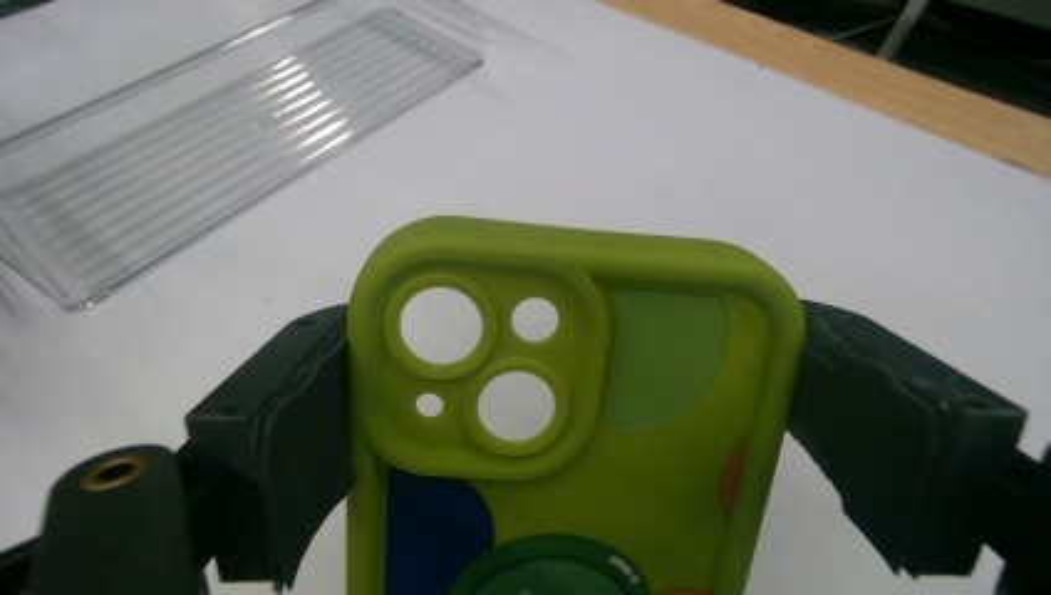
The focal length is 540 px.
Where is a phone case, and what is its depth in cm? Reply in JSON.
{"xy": [573, 355], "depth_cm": 8.3}
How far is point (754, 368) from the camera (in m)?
0.084
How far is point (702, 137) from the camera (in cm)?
29.4
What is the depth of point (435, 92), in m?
0.310
